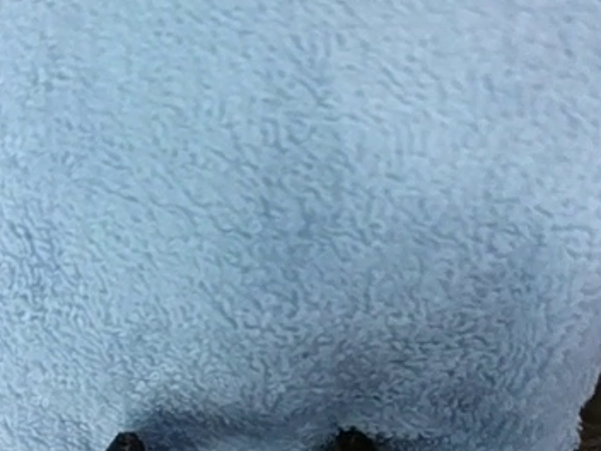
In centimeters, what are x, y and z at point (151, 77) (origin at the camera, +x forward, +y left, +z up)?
(8.8, 2.4, 2.3)

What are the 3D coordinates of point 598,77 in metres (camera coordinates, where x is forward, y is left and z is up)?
(0.071, -0.041, 0.019)

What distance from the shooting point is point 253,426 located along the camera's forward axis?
99mm

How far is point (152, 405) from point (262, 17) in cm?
7.1

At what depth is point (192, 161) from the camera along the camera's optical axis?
9.1cm

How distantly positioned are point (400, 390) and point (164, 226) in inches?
1.85

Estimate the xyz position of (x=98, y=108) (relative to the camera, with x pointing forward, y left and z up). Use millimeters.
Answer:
(92, 34, 19)

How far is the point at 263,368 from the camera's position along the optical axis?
9.6 cm

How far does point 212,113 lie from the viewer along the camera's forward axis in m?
0.087

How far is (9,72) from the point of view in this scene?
95 millimetres

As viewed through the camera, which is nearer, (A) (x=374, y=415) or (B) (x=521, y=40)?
(B) (x=521, y=40)

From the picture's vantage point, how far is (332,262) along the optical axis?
8.9 centimetres

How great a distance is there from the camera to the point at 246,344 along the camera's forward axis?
9.6 cm

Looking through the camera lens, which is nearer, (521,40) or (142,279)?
(521,40)

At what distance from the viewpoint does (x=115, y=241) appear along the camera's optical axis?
0.098 metres

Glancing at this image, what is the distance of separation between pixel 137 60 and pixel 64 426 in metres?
0.075

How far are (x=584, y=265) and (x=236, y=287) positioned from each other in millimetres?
54

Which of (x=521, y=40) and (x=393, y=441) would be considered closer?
(x=521, y=40)

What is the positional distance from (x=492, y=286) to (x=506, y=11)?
0.128 feet

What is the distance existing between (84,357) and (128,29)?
2.42 inches

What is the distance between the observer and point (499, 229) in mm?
81
